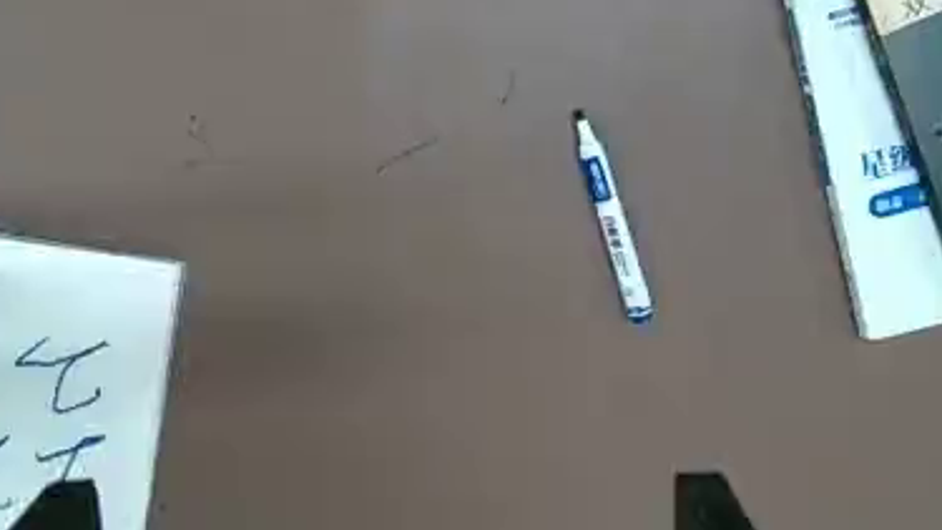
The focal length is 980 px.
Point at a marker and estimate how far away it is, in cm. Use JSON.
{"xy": [589, 149], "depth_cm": 59.4}
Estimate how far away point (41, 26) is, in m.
0.590
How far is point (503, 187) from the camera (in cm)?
60.3
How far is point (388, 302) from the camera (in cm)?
60.8
